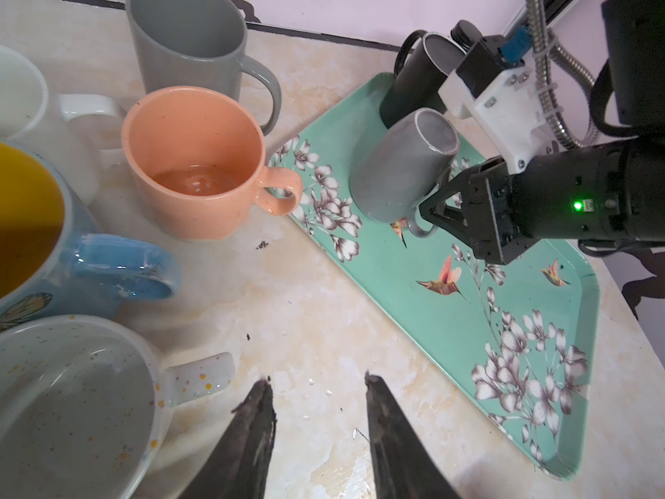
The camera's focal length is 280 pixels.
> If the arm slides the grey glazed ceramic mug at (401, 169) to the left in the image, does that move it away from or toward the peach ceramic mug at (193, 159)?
Toward.
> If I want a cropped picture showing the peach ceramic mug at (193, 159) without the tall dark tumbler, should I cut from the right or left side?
Right.
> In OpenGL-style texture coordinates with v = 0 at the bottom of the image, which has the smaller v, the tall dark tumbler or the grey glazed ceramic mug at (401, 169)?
The grey glazed ceramic mug.
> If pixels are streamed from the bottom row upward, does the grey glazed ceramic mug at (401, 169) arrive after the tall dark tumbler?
No.
